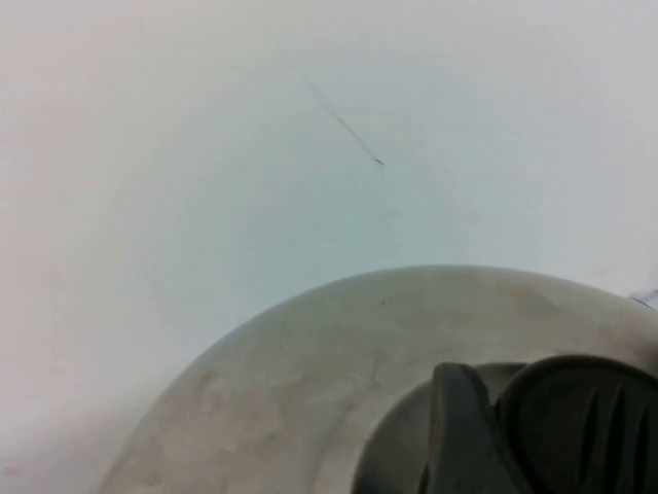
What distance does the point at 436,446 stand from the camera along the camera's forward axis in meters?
0.082

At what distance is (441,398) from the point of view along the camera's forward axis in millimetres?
98

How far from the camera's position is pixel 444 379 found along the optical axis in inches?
4.13
